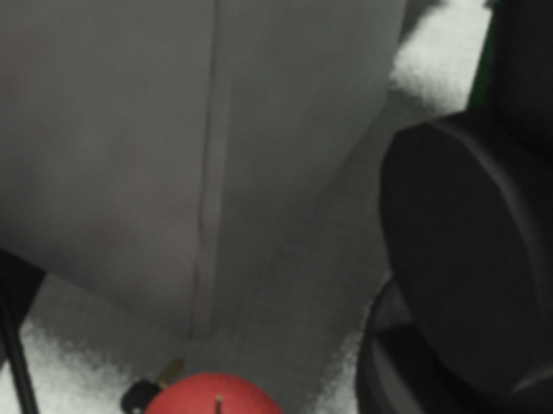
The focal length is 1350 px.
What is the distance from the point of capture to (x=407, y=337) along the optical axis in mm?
596

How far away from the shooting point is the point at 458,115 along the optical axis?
0.493 metres

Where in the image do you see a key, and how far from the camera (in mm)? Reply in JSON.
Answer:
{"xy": [147, 390], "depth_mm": 603}

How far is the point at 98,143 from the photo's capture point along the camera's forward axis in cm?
56.1

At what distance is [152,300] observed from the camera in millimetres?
618

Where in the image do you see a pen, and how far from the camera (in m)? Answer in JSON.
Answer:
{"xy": [23, 382], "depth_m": 0.594}

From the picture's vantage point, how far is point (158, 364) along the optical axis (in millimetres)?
617
